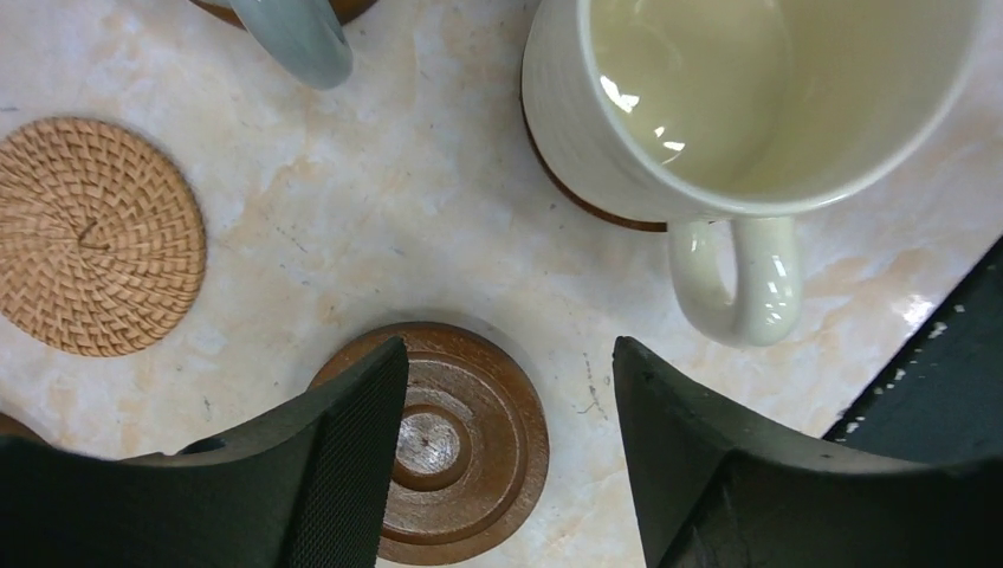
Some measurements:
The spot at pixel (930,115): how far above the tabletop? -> 93mm.
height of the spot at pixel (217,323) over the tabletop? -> 0mm.
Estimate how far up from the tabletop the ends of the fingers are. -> 68mm.
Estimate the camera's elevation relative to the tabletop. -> 212mm.
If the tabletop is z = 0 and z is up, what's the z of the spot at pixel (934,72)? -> 88mm.
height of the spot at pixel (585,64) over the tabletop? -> 97mm.
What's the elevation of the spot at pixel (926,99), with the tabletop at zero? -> 89mm.
